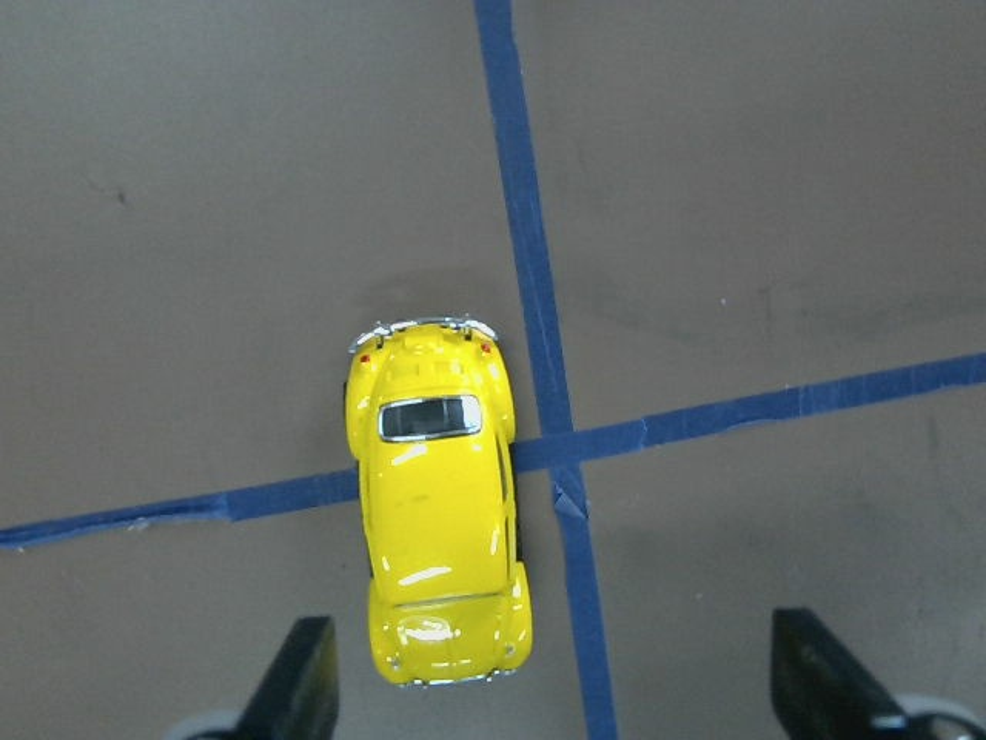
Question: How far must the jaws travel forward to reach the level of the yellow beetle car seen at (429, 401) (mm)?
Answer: Approx. 31 millimeters.

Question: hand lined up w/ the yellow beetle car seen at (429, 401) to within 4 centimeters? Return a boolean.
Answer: False

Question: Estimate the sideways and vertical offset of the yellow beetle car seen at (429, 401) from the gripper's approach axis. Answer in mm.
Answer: Left: 29 millimeters, up: 46 millimeters.

